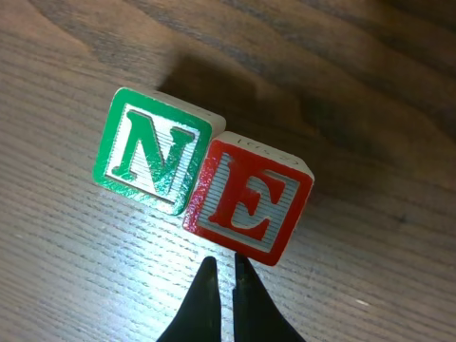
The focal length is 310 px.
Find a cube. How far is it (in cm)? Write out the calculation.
Location: (159, 132)
Edge pixels: (105, 129), (199, 166)
Size in the image = sqrt((199 - 105)^2 + (166 - 129)^2) = 101 px
Physical size ≈ 2.9 cm
Distance = focal length * physical size / size in the image = 310 * 2.9 / 101 = 8.9 cm
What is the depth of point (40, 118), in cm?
12.3
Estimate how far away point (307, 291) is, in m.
0.12
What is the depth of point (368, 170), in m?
0.11
